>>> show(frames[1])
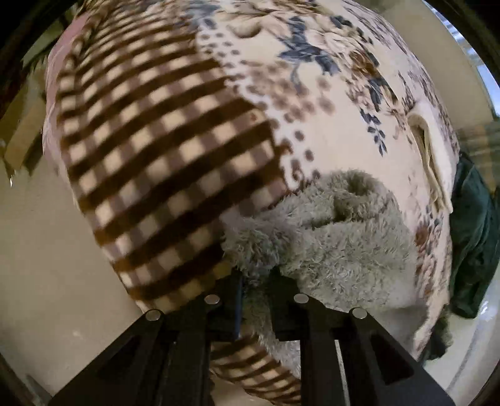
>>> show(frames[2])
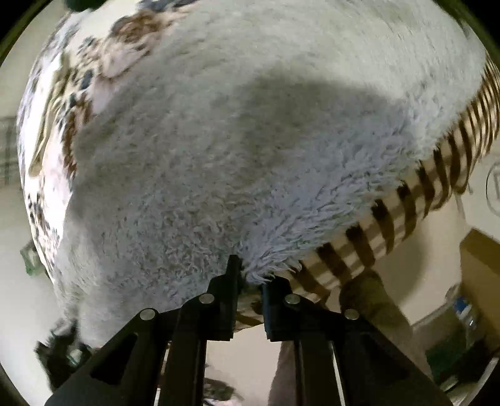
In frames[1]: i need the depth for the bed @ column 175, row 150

12.1 cm

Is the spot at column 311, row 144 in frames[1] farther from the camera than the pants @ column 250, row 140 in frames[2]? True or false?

true

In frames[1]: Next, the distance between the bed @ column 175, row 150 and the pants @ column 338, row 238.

12.7 cm

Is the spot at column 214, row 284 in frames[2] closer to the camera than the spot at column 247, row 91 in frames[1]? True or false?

true

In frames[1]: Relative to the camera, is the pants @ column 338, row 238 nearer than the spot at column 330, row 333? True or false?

false

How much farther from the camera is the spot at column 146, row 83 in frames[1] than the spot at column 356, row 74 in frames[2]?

3.2 cm

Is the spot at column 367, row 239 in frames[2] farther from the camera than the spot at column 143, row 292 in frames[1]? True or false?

false

